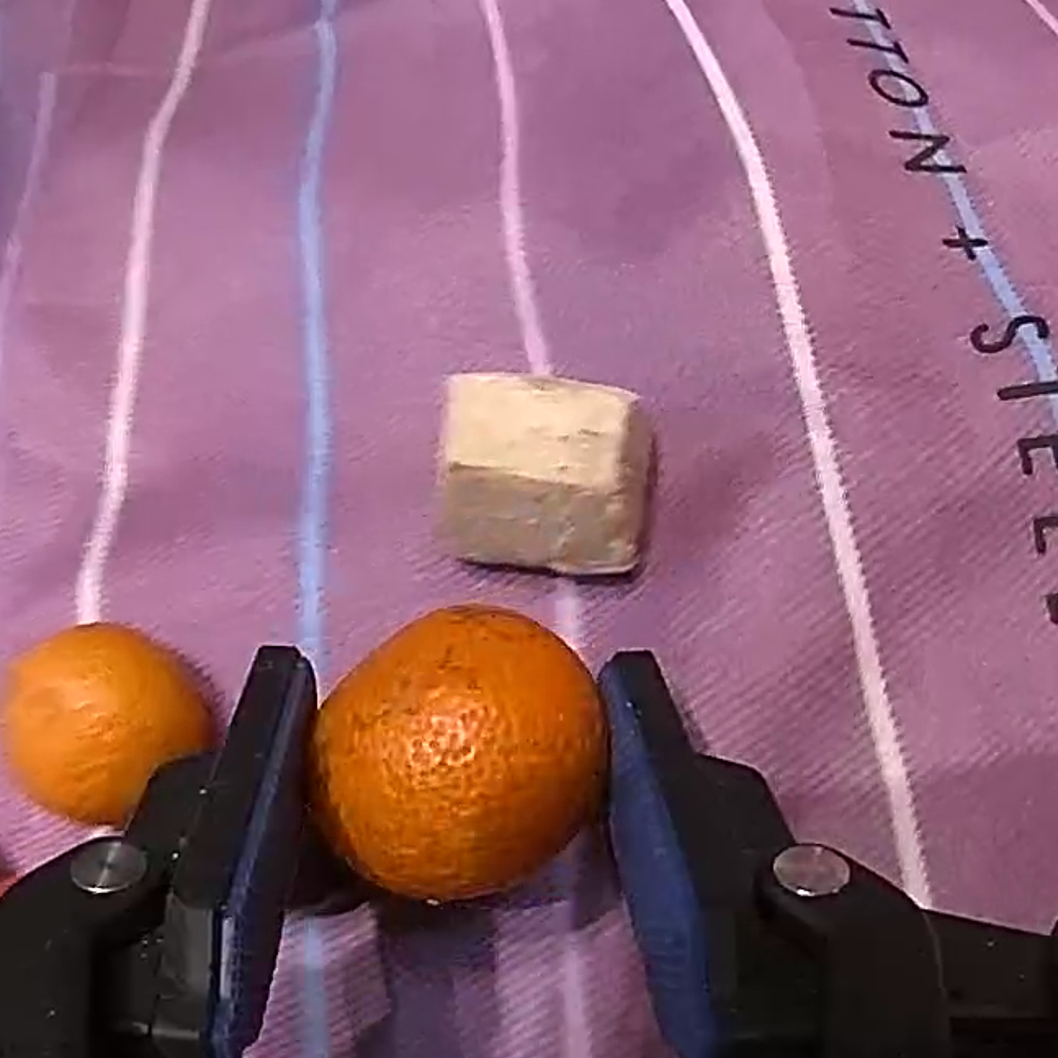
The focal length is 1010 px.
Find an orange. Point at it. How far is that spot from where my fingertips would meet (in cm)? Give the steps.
Where the fingertips would meet: pixel (454, 690), depth: about 12.9 cm
Orange: pixel (457, 767), depth: about 10.5 cm
Forward = object depth - fingertip depth = 10.5 - 12.9 = -2.4 cm
Right of the fingertips: about 0.0 cm
Down from the fingertips: about 0.2 cm
Total distance = sqrt(forward^2 + right^2 + down^2) = sqrt((-2.4)^2 + 0.0^2 + 0.2^2) = 2.4 cm
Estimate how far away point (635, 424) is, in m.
0.14
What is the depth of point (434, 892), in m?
0.11
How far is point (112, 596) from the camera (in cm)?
17.8
